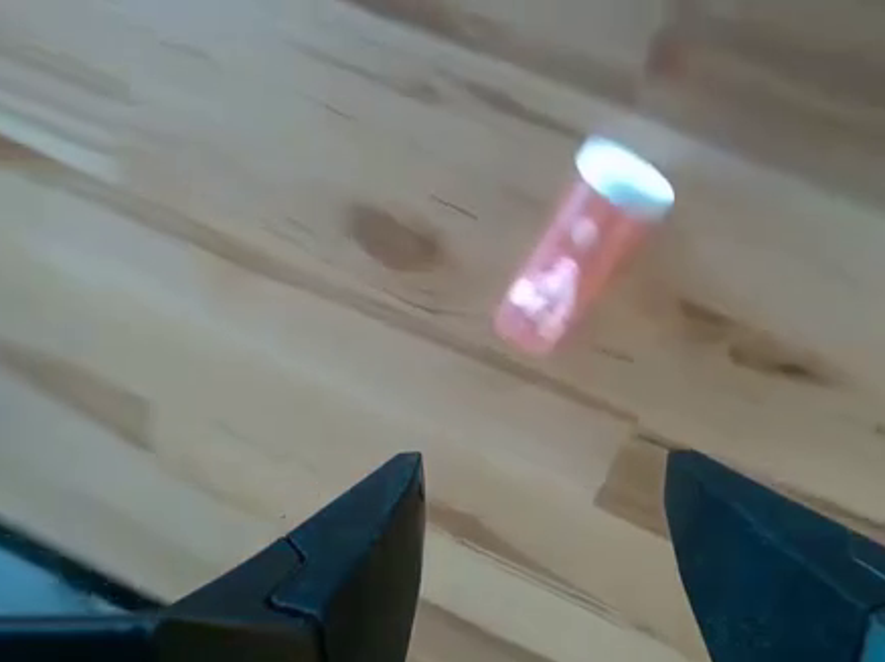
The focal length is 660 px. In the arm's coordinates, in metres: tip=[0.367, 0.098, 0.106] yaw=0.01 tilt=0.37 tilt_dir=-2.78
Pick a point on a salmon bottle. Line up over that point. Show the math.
Salmon bottle: pixel (616, 201)
Spot straight below the gripper: (651, 269)
Offset right in the image: about -0.013 m
Offset up in the image: about 0.020 m
Image right, in the arm's axes = (cos(yaw), sin(yaw)) = (cos(0.01), sin(0.01)) = (1.000, 0.010)
Image up, in the arm's axes = (-sin(yaw), cos(yaw)) = (-0.010, 1.000)
Move = offset right * image right + offset up * image up = -0.013 * (1.000, 0.010) + 0.020 * (-0.010, 1.000) = (-0.013, 0.020) m
New position = tip + move = (0.367, 0.098) + (-0.013, 0.020) = (0.354, 0.118) m
Distance to move = sqrt((-0.013)^2 + 0.020^2) = 0.024 m
Lined up already (within 0.02 m)? 0.024 >= 0.02, so no
